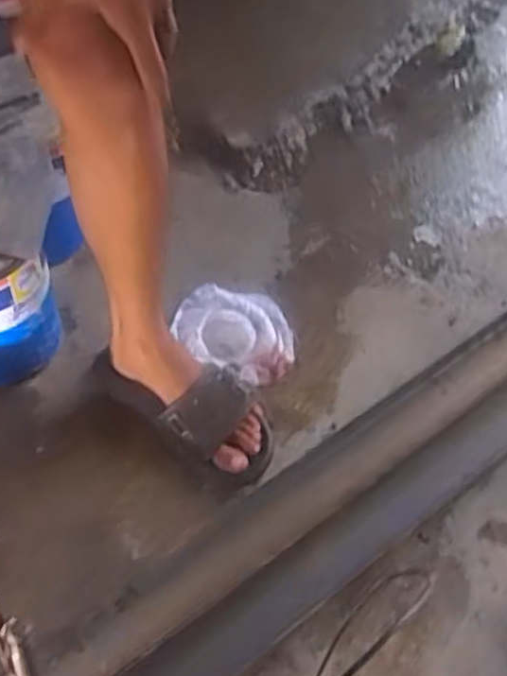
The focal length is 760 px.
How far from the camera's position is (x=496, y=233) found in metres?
1.202

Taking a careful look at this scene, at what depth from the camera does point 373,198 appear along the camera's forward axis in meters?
1.247

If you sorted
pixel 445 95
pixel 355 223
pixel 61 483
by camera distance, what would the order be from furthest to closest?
pixel 445 95
pixel 355 223
pixel 61 483

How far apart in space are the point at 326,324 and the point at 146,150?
1.598 feet

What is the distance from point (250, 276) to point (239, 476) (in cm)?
32.5

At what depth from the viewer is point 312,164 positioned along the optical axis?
128.6 cm

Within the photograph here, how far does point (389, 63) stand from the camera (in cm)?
147.4

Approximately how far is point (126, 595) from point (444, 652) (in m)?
0.356

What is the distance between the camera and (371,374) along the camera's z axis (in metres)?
1.043

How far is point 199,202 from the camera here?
4.005 ft

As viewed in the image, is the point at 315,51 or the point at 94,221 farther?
the point at 315,51

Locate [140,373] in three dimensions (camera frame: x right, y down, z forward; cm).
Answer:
(-14.3, 4.7, 94.2)

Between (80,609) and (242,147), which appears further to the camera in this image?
(242,147)

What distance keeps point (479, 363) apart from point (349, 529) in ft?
1.010

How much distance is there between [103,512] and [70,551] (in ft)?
0.195

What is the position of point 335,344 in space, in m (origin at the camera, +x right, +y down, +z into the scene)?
(0.113, 0.012, 1.070)

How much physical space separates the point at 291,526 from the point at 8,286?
0.432 meters

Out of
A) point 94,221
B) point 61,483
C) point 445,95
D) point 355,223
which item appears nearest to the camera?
point 94,221

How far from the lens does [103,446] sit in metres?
0.939

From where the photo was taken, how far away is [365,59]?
4.795 ft

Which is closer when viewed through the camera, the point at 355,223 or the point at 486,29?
the point at 355,223

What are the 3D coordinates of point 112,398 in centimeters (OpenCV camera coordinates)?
(-18.5, 8.0, 97.5)

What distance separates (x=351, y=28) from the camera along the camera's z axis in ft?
4.923
